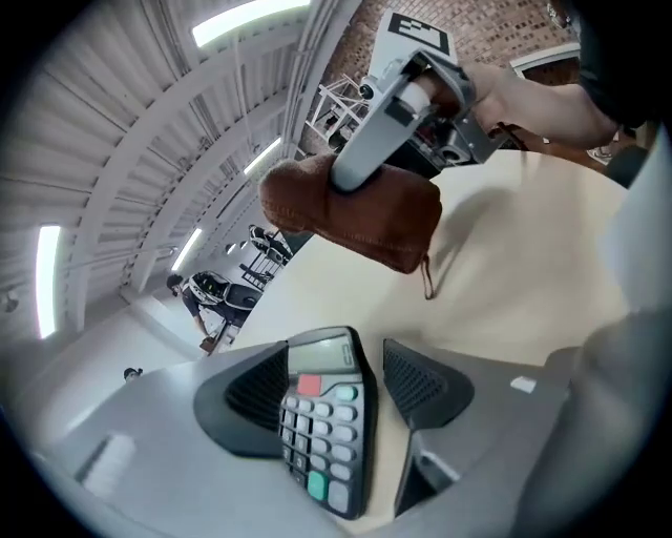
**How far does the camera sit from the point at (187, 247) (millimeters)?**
2757 millimeters

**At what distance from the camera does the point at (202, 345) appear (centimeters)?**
138.3 centimeters

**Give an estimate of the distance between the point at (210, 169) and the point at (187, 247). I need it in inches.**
69.6 inches

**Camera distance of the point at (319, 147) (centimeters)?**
359.1 centimeters

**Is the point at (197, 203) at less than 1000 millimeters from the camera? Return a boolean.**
false

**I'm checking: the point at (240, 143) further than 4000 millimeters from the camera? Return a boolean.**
false

